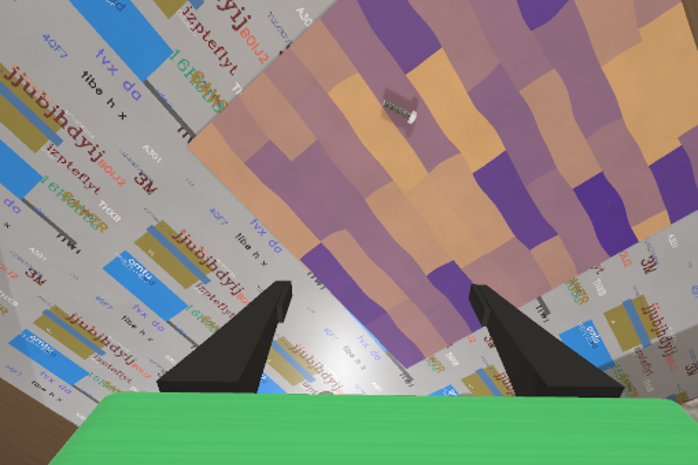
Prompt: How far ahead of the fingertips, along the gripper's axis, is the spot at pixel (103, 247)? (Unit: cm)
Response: roughly 19.8 centimetres

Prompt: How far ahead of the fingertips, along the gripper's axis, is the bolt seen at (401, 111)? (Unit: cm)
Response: roughly 18.5 centimetres

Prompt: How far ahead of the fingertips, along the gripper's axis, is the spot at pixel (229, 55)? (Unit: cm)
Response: roughly 19.5 centimetres

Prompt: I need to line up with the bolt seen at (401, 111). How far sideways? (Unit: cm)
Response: right: 2.6 centimetres

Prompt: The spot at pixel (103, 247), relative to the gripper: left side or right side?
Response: left

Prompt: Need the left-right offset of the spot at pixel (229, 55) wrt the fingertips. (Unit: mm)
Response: left: 120 millimetres

